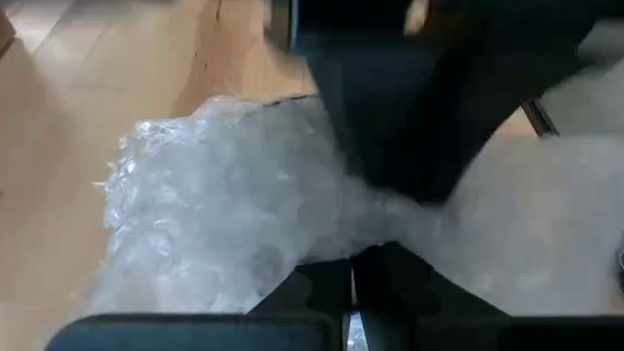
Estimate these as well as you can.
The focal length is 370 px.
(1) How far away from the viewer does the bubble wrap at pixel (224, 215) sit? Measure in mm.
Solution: Around 99 mm
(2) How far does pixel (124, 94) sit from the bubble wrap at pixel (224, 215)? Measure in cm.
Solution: Around 24.3 cm
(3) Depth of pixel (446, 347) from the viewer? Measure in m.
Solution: Around 0.047 m
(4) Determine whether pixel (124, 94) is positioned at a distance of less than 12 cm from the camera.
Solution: No
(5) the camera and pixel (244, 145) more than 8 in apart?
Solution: No
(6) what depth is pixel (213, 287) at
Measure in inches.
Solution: Around 3.8 in
